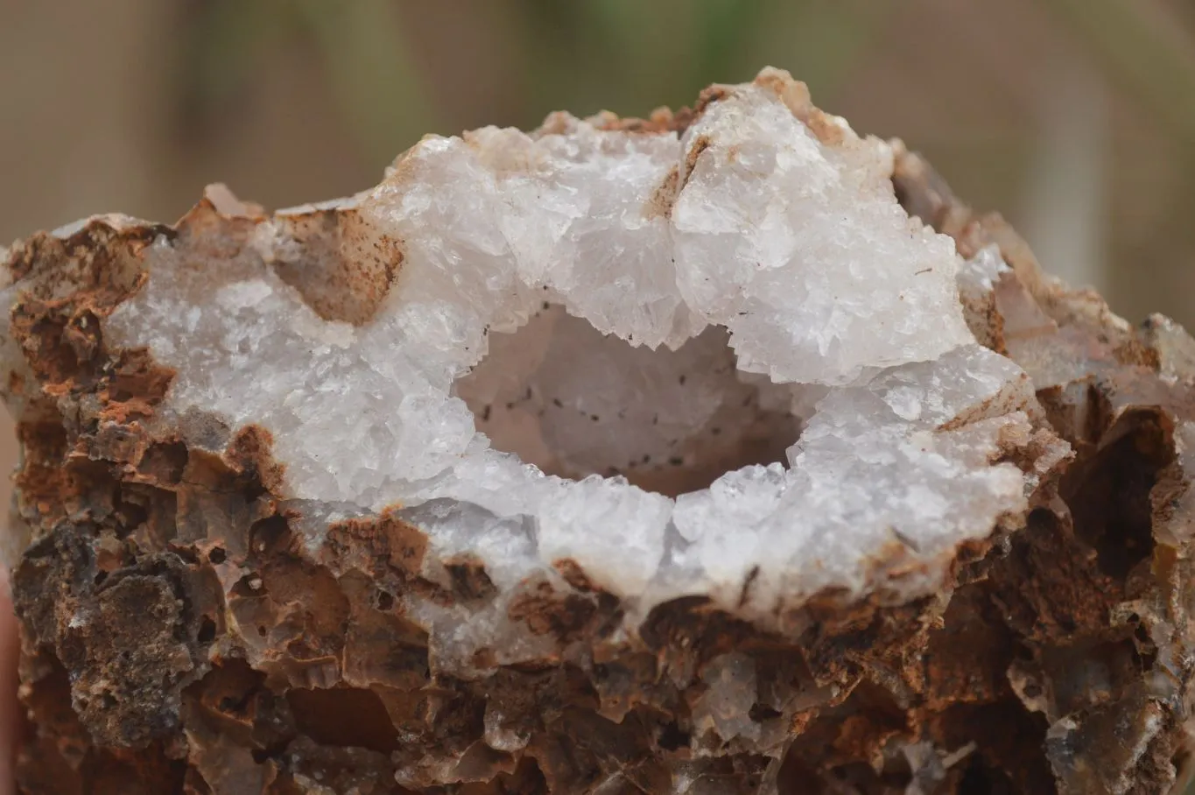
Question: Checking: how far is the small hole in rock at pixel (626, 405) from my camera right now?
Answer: In this image, the depth of the small hole in rock at pixel (626, 405) is roughly 108 millimeters.

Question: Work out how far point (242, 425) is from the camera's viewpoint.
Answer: The estimated depth of point (242, 425) from the camera is 88 millimeters.

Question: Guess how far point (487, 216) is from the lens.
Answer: The distance between the lens and point (487, 216) is 91 millimeters.

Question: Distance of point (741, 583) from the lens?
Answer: The distance from the camera to point (741, 583) is 82 millimeters.

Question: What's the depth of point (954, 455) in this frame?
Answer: Point (954, 455) is at a depth of 85 millimeters.

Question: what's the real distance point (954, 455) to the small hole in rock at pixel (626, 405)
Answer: Between point (954, 455) and the small hole in rock at pixel (626, 405), the distance is 28 millimeters.

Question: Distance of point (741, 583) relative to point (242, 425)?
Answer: The segment joining point (242, 425) and point (741, 583) has a length of 27 millimeters.

